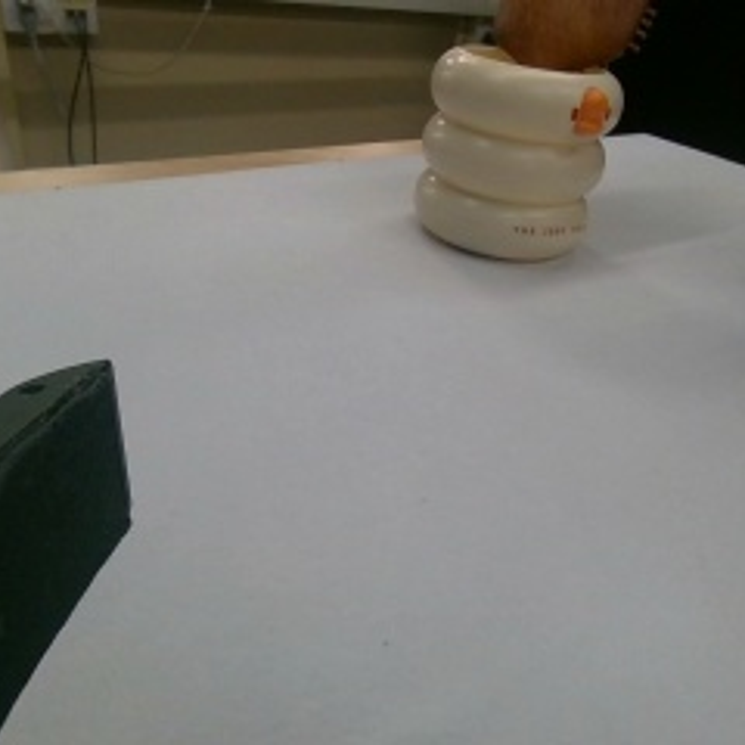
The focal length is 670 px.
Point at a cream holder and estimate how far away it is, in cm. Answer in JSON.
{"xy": [510, 138], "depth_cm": 34.0}
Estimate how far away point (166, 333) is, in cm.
27.1
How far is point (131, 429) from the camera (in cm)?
22.0
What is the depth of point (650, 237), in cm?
43.6
